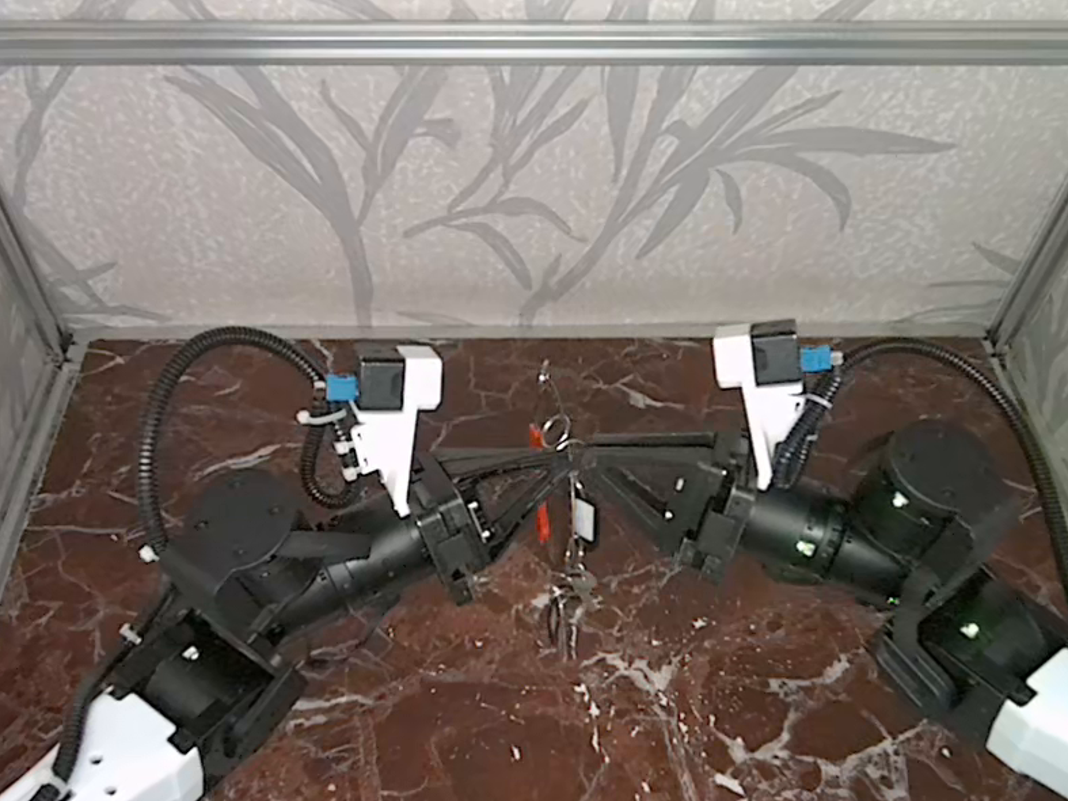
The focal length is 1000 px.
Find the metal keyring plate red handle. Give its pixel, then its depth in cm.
(558, 443), 61.2 cm
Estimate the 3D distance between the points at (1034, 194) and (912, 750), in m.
0.649
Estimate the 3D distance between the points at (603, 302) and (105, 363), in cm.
61.9
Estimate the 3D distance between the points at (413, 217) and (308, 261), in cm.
14.4
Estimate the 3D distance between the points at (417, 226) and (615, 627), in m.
0.513
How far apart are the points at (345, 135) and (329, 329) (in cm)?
29.7
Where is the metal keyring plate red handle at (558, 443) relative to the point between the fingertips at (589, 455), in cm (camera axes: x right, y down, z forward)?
-2.0, -0.8, -1.2
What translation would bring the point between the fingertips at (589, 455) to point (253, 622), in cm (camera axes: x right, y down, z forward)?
-18.7, 8.5, -9.8
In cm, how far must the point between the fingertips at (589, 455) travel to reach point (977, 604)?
23.4
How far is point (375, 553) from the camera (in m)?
0.568
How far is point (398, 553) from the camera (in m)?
0.571
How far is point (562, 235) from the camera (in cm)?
118.2
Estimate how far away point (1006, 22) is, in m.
0.978
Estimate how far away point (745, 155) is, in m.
1.101
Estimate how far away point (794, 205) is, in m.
1.157
